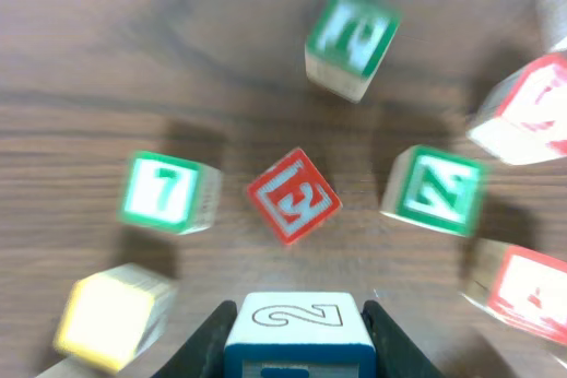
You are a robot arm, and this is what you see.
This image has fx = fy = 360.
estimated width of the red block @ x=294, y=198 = 2.8 cm.
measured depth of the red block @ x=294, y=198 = 14.3 cm.
